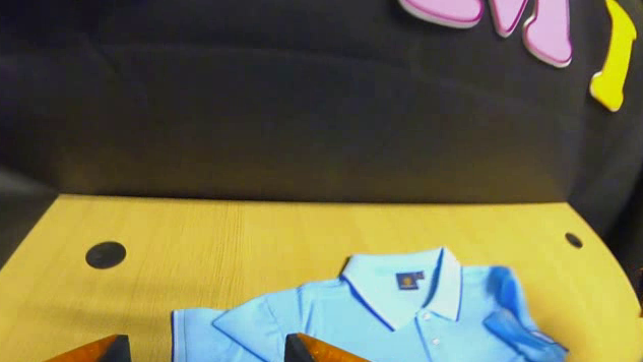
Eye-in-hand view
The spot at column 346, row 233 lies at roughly 0.443 metres from the camera.
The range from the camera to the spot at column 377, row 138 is 0.391 metres.
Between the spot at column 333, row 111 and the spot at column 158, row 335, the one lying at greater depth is the spot at column 333, row 111.
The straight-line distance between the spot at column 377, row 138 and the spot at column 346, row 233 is 0.150 metres.
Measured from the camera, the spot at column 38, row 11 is 0.168 metres away.
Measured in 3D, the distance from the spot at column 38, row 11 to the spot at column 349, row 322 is 0.455 metres.
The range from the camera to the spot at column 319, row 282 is 0.347 metres.
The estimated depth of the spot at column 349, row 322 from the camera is 0.303 metres.
